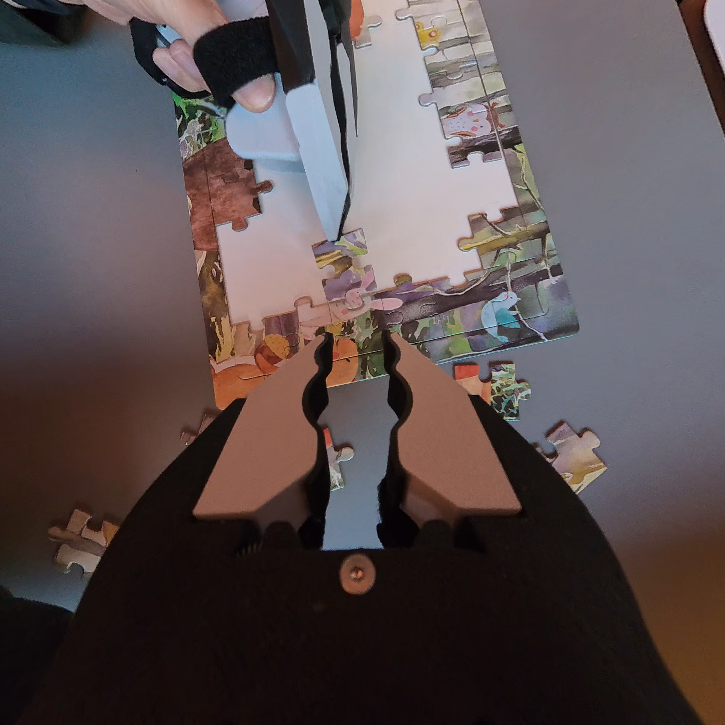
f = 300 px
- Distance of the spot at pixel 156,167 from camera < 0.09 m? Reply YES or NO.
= NO
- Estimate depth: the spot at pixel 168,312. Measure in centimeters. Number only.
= 19.1
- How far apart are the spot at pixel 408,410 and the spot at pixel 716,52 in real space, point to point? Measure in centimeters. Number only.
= 30.8
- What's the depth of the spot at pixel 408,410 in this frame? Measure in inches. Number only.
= 3.6
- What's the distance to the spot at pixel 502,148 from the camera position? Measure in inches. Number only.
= 7.4
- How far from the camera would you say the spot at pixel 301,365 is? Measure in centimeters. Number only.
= 10.9
